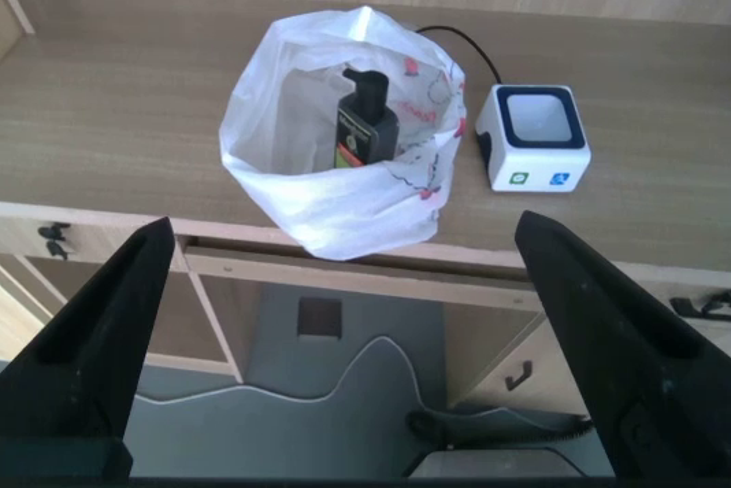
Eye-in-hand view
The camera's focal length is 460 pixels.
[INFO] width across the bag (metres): 0.255
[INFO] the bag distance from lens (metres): 0.429
